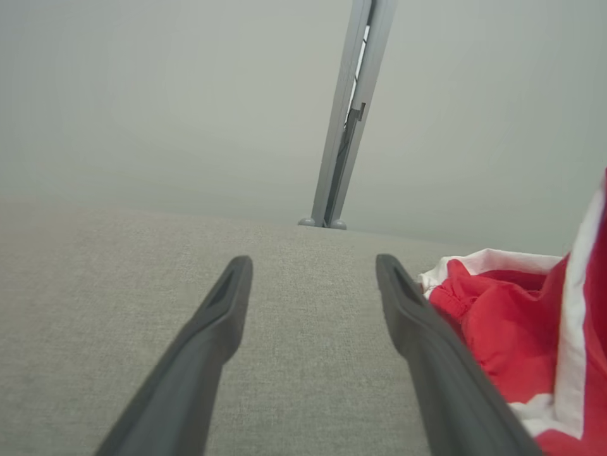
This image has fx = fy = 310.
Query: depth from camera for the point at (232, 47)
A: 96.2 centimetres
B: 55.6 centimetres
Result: B
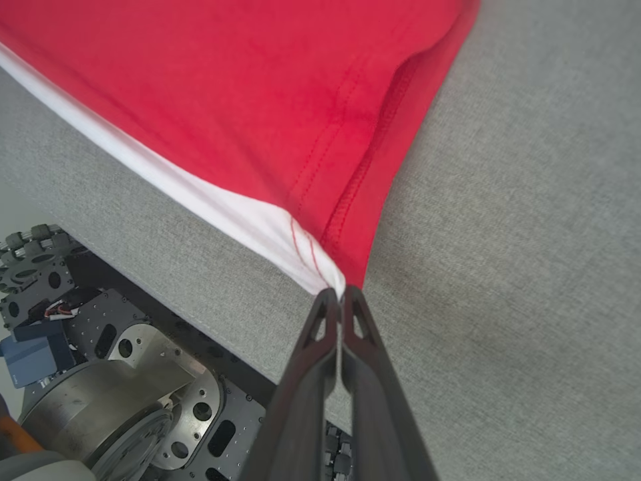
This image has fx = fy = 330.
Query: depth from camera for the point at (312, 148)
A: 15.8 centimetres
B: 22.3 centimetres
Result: A
